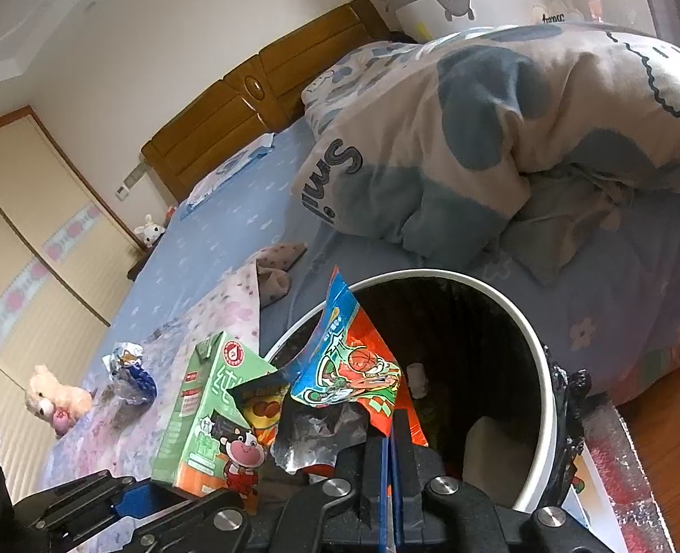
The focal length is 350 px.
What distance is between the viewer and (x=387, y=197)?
14.32 inches

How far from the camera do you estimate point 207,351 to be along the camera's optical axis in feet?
0.56

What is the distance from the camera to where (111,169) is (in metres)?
2.15

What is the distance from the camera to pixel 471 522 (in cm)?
5.6

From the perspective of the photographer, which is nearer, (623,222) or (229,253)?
(623,222)

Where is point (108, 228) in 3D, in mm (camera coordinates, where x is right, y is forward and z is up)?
(-1802, 2269, 432)

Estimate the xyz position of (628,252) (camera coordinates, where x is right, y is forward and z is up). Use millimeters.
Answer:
(323, 298, 41)

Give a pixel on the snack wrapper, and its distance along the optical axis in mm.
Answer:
(353,374), 117 mm

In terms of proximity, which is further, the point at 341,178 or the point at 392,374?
the point at 341,178

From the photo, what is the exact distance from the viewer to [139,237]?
2.49 meters

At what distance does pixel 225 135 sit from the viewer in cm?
208.3

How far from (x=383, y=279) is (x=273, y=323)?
9.63 inches

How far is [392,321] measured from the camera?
0.813 feet

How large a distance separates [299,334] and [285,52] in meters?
2.16

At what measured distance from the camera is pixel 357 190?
1.246 ft

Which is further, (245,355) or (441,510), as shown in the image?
(245,355)

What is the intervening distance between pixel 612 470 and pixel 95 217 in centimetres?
301.4

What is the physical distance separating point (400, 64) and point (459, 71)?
34.78 inches
